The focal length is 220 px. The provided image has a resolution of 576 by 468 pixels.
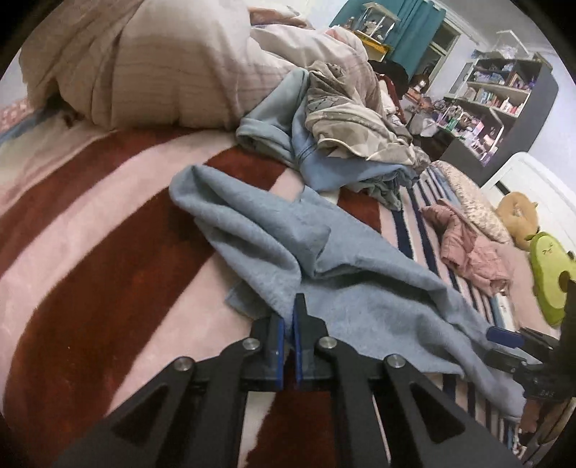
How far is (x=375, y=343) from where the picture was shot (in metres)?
0.14

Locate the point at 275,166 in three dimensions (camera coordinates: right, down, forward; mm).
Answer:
(-13, -92, 255)

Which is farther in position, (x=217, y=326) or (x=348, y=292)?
(x=348, y=292)

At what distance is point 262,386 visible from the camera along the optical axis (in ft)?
0.21

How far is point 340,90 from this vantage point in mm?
250

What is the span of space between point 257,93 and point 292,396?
0.29 m

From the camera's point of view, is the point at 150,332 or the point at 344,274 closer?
the point at 150,332

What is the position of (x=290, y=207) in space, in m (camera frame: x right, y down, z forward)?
(0.003, -0.023, 0.146)

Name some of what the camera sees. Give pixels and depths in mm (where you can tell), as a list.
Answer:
- blue-grey pants [324, 259]: 152 mm
- striped blanket [90, 252]

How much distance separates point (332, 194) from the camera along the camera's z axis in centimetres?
27.1

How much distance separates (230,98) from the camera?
7.74 inches

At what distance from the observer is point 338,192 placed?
285 millimetres

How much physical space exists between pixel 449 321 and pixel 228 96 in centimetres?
33.2

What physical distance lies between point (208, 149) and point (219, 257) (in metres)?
0.14

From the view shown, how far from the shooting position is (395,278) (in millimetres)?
162

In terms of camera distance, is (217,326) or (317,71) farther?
(317,71)

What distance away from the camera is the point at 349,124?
0.761 ft

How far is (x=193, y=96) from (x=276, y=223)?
0.576 ft
